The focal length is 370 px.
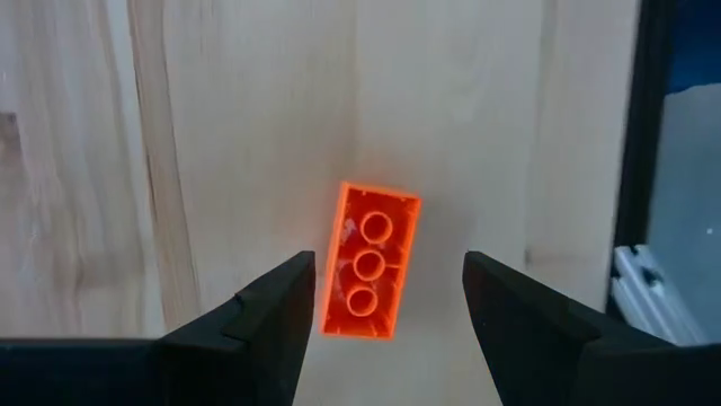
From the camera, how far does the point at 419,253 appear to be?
0.176m

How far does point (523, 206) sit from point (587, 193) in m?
0.037

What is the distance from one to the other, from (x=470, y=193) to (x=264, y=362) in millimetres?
136

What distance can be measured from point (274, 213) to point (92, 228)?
0.239ft

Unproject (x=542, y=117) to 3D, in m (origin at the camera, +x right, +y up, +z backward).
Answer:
(0.087, 0.043, -0.175)

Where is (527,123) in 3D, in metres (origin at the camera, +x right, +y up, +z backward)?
(0.079, 0.040, -0.175)

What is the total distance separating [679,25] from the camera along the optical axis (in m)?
0.180

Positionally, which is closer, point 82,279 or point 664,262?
point 82,279

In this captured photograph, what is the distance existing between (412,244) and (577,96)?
108mm

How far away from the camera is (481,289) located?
0.095 m

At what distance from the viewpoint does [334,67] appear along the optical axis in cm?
15.4

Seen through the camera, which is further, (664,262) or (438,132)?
(664,262)

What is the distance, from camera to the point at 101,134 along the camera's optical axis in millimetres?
143

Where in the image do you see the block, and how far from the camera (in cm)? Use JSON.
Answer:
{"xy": [370, 262], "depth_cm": 15.3}

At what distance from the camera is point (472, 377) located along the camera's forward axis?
0.194 m

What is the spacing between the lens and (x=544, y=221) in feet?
0.608

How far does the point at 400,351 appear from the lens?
18.3cm
